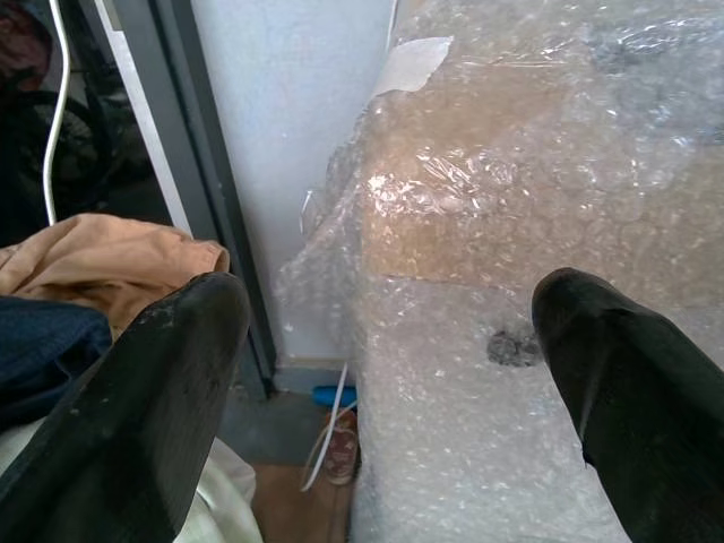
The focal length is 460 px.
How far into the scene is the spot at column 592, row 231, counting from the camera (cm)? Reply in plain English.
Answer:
In camera coordinates, the spot at column 592, row 231 has a depth of 15.6 cm.
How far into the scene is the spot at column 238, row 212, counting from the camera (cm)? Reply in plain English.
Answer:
In camera coordinates, the spot at column 238, row 212 has a depth of 74.9 cm.
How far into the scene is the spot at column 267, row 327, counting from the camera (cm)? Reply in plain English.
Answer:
In camera coordinates, the spot at column 267, row 327 has a depth of 85.8 cm.
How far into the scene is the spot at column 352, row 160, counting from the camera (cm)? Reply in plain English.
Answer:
In camera coordinates, the spot at column 352, row 160 has a depth of 18.6 cm.
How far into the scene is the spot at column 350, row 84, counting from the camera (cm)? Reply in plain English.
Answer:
In camera coordinates, the spot at column 350, row 84 has a depth of 61.2 cm.
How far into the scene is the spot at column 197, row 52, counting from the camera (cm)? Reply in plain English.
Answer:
In camera coordinates, the spot at column 197, row 52 has a depth of 59.4 cm.
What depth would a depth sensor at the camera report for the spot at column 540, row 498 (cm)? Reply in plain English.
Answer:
Measured from the camera, the spot at column 540, row 498 is 22.5 cm away.
